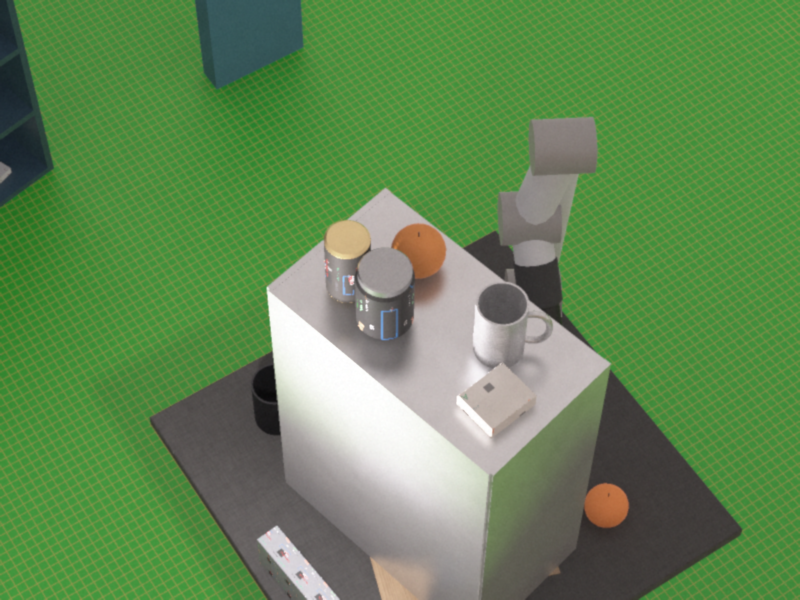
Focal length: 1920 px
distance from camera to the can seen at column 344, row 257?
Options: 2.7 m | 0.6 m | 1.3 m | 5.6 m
2.7 m

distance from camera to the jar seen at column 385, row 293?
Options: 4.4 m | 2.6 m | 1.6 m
2.6 m

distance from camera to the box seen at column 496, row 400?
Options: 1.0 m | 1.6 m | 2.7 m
2.7 m

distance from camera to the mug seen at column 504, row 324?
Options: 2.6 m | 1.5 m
2.6 m

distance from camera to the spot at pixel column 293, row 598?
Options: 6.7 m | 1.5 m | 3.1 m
3.1 m

